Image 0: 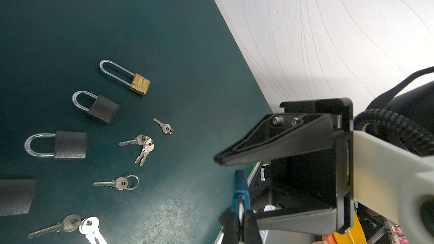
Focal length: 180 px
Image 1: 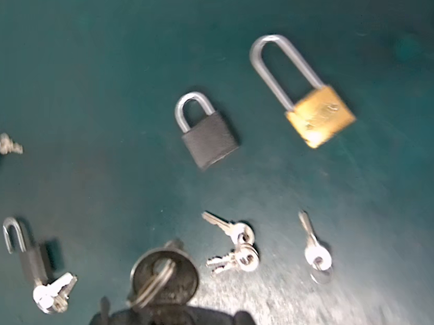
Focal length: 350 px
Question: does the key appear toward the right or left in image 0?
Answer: left

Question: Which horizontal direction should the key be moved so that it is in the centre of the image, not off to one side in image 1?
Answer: left

